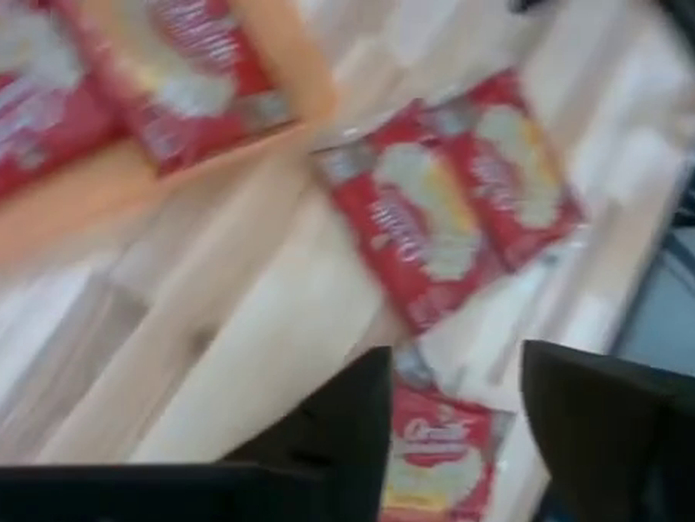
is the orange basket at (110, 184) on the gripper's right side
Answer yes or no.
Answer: no
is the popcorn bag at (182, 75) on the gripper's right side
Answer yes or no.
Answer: no
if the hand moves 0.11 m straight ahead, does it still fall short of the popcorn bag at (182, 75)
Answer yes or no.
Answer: yes
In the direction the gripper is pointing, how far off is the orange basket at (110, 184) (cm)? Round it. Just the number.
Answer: 22
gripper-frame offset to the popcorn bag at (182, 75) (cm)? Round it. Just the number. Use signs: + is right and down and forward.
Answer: -15, -7, 22
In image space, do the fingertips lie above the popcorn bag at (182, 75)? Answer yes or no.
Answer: no
